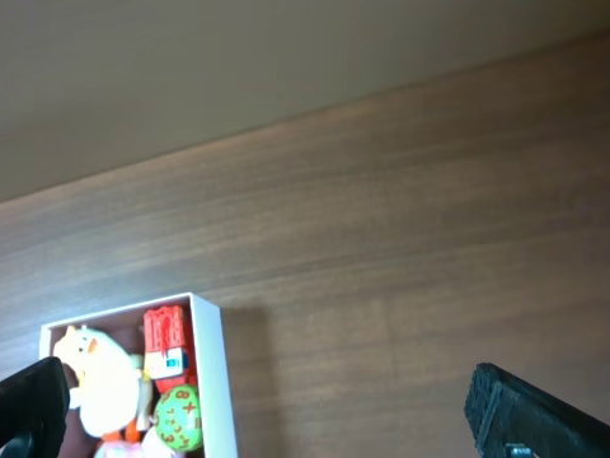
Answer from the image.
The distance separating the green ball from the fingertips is 36 centimeters.
